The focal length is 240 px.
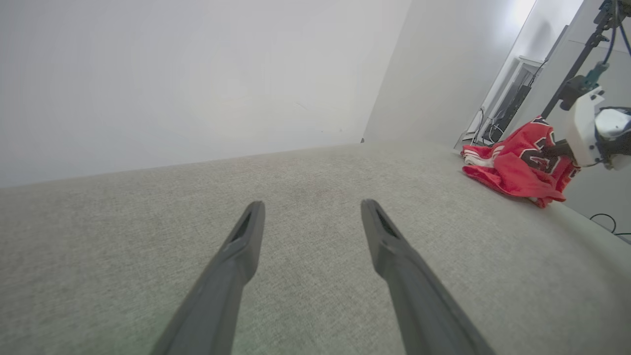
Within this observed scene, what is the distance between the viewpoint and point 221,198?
0.20 m

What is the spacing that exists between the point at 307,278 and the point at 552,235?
0.32 metres

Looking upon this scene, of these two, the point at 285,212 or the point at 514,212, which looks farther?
the point at 514,212

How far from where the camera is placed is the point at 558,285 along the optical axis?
20.5cm

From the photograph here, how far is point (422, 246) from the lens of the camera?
20.1cm

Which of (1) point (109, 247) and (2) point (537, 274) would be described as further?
(2) point (537, 274)

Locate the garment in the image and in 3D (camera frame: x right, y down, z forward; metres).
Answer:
(513, 167), at (0.305, -0.006, 0.360)

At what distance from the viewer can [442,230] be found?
0.746ft

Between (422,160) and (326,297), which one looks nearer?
(326,297)

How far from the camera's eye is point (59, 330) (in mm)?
102

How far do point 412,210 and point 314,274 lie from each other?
0.448 ft

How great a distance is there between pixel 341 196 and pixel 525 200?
304mm

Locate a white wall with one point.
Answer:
[197, 84]

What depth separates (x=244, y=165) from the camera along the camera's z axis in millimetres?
252

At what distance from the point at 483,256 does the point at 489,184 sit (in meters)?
0.19

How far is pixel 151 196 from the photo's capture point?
0.19 m

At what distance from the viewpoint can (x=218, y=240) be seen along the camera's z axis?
6.41 inches

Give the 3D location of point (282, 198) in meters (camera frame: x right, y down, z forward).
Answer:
(-0.027, 0.025, 0.214)

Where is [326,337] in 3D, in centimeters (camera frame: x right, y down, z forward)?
(0.7, 8.8, 12.6)
